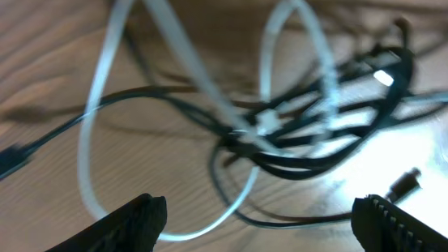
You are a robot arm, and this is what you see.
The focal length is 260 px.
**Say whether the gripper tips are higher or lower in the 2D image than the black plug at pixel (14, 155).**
lower

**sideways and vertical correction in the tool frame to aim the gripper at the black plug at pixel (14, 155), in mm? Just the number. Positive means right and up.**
(-201, -50)

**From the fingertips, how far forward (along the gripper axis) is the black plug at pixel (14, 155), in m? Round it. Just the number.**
0.11

